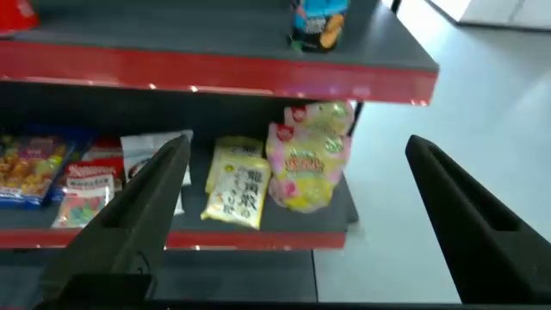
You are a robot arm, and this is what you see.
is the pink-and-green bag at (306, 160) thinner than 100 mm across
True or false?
false
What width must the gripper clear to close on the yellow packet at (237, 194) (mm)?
about 119 mm
